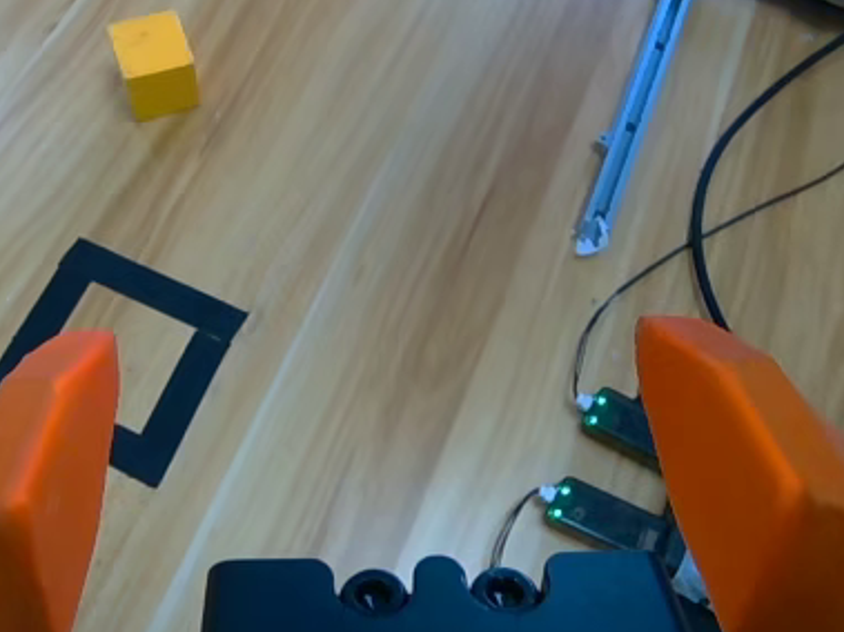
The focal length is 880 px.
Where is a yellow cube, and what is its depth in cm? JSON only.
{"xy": [152, 45], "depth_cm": 47.9}
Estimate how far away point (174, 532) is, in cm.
41.2
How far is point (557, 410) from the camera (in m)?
0.449
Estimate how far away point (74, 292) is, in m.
0.459
